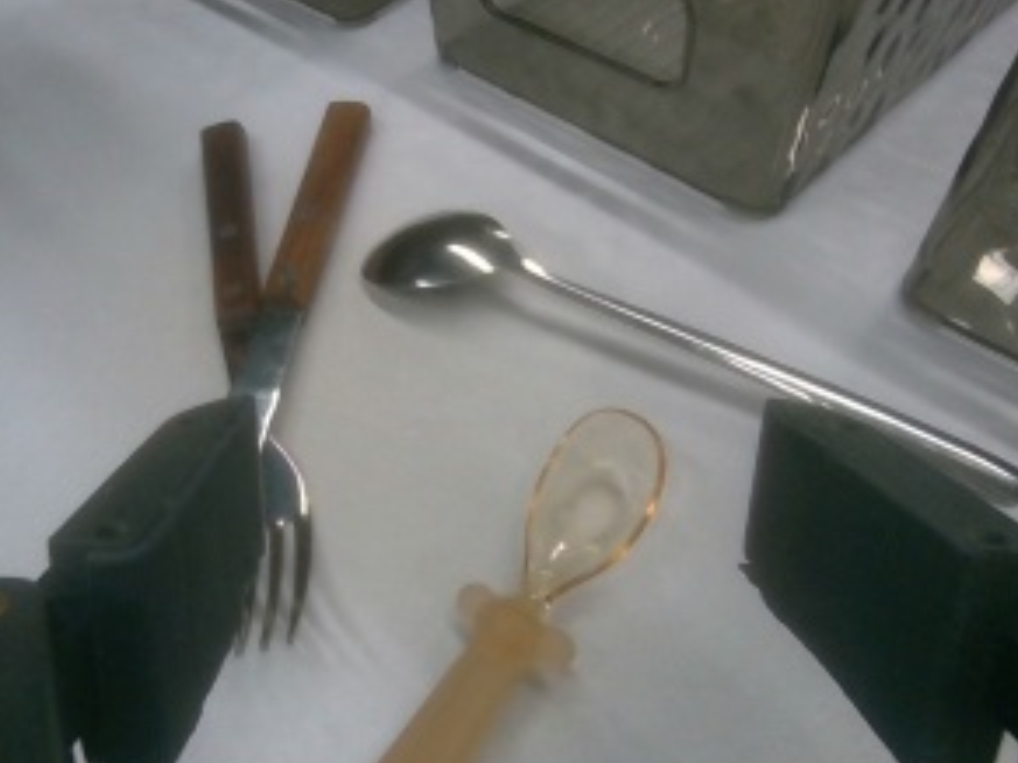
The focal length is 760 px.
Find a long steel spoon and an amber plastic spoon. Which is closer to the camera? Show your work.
Long steel spoon: pixel (673, 330), depth ≈ 20.4 cm
Amber plastic spoon: pixel (571, 512), depth ≈ 18.3 cm
Comparison: 18.3 < 20.4
Closer to the camera: amber plastic spoon
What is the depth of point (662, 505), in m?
0.18
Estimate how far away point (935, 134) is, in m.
0.24
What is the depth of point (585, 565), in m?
0.17
